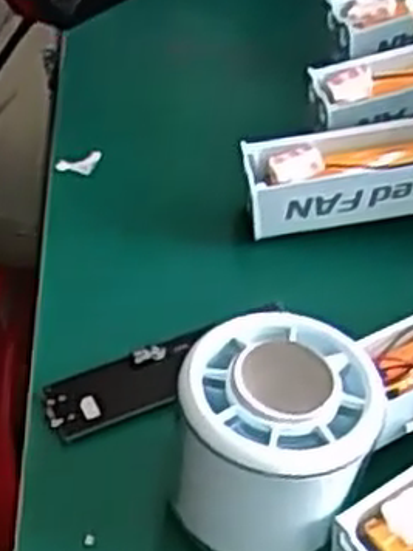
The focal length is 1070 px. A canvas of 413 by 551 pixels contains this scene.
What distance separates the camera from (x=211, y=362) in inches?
11.99

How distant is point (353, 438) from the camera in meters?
0.289

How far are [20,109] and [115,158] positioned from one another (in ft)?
1.033

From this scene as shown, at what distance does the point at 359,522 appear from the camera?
305 mm

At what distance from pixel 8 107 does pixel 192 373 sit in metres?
0.493

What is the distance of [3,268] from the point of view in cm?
80.7

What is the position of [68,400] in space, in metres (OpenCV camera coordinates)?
(-0.047, 0.043, 0.364)

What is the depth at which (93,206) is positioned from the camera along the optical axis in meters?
0.444

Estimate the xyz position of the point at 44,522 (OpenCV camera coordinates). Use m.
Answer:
(-0.052, 0.078, 0.333)

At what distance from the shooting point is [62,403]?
1.192ft

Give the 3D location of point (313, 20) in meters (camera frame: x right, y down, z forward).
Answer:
(0.048, -0.112, 0.494)

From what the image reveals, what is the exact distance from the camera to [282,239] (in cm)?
42.0

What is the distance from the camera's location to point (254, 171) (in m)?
0.411

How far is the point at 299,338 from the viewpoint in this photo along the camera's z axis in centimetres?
31.3
